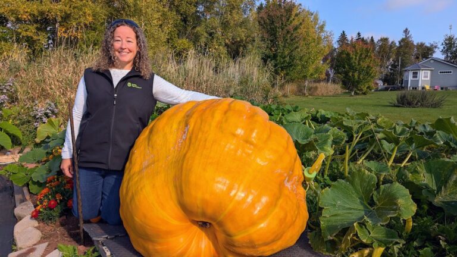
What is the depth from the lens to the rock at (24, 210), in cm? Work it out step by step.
Edges: (14, 214), (33, 205)
Physical span across the view ~ 20.7 cm
Apparent span = sqrt((33 - 14)**2 + (214 - 205)**2) = 21 px
Focal length ~ 330 px
Depth = focal length * physical span / apparent span = 330 * 20.7 / 21 = 325.3 cm
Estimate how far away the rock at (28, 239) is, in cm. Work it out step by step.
Edges: (15, 244), (40, 231)
Physical span across the view ~ 22.8 cm
Apparent span = sqrt((40 - 15)**2 + (244 - 231)**2) = 28 px
Depth = focal length * physical span / apparent span = 330 * 22.8 / 28 = 268.7 cm
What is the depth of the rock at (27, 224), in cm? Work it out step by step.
Edges: (13, 233), (37, 222)
Physical span across the view ~ 24.0 cm
Apparent span = sqrt((37 - 13)**2 + (233 - 222)**2) = 26 px
Depth = focal length * physical span / apparent span = 330 * 24.0 / 26 = 304.6 cm
